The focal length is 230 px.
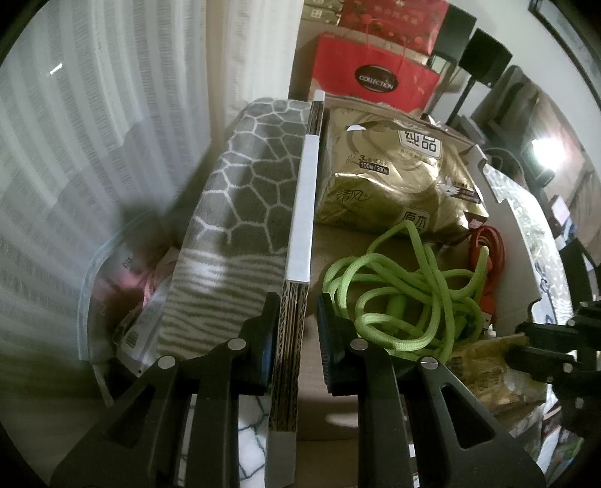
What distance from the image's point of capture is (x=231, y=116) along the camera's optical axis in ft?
0.920

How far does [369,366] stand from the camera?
0.066 meters

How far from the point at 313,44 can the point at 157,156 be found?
0.441m

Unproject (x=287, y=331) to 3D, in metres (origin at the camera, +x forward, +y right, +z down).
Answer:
(0.086, -0.005, 0.034)

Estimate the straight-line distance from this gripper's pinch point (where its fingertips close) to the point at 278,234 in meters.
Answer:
0.055

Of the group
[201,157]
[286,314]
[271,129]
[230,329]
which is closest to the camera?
[286,314]

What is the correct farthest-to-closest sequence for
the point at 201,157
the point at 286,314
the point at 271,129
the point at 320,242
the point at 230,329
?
the point at 201,157, the point at 271,129, the point at 320,242, the point at 230,329, the point at 286,314

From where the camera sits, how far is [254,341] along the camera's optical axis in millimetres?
80

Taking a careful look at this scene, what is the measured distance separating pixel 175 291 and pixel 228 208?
7.4cm

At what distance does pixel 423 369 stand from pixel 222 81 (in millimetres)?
331

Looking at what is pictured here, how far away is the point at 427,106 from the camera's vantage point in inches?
20.26

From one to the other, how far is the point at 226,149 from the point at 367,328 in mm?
195

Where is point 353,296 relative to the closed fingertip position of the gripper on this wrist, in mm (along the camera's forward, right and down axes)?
(11, 35, -1)

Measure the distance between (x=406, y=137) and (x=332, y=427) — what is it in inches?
7.59

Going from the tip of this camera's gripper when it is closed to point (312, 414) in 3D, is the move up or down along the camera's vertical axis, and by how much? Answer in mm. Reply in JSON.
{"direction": "down", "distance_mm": 62}

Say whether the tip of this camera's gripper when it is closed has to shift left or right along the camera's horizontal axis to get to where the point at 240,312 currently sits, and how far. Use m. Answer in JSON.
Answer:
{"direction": "left", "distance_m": 0.035}

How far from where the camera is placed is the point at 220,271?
5.73 inches

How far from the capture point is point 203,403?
0.050 metres

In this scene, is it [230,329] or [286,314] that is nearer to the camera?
[286,314]

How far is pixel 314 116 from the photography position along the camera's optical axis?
5.74 inches

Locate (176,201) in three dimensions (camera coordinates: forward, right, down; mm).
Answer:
(383, -228, -78)

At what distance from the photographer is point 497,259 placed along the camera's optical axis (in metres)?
0.133

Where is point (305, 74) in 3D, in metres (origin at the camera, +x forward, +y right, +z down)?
(0.476, 0.018, -0.431)

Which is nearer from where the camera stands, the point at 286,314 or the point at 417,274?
the point at 286,314

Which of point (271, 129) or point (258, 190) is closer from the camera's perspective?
point (258, 190)

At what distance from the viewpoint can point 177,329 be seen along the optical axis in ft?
0.400

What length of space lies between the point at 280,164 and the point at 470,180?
6.45 inches
